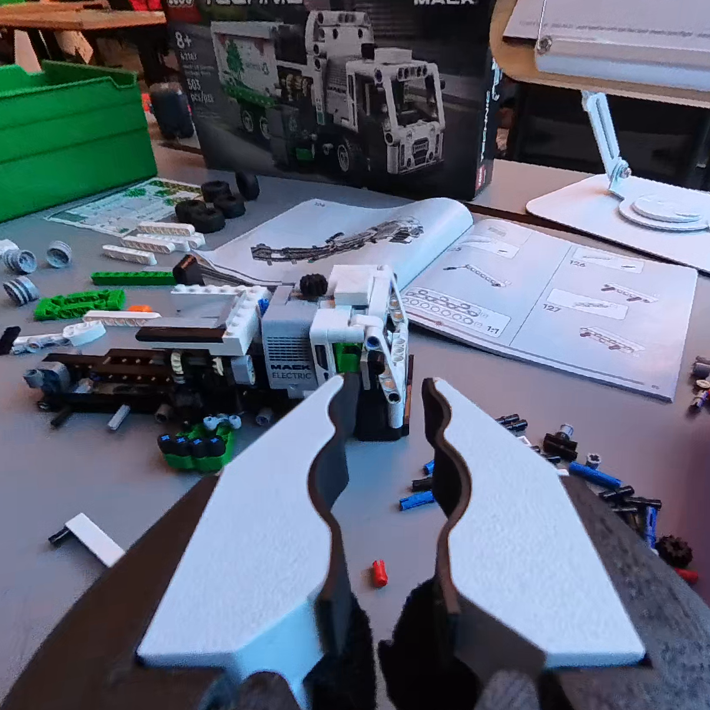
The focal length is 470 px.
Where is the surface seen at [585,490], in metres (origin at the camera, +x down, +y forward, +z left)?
(0.026, 0.084, -0.044)

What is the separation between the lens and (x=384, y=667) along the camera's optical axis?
15.2 cm

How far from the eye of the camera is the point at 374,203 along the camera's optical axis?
1.758 feet

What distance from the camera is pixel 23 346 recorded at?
338 millimetres

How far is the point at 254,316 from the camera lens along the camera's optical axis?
0.239 meters

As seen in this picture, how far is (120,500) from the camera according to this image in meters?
0.227

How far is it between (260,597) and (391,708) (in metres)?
0.113

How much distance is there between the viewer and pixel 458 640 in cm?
6.5

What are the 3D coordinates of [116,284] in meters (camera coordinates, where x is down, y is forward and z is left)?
(-0.051, 0.416, 0.189)

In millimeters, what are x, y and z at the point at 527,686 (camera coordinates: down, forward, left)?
(41, 51, -21)

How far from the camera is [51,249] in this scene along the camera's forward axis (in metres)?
0.442

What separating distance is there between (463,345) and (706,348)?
15.4 centimetres

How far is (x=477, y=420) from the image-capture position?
109 millimetres

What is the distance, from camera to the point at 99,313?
14.32 inches
